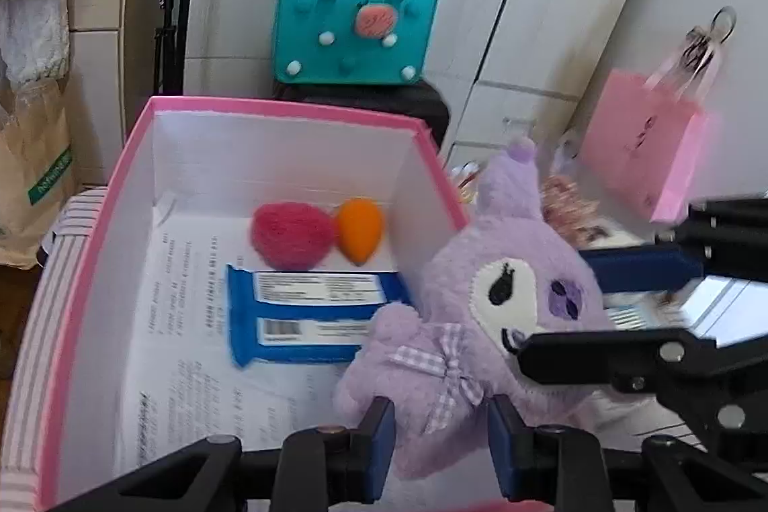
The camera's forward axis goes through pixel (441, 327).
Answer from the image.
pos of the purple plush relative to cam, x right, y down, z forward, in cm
(2.1, -0.3, 16.3)

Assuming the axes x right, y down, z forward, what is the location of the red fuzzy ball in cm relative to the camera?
(-10.6, -3.7, 34.9)

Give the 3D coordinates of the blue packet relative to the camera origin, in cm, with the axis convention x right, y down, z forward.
(-10.3, 1.7, 31.3)

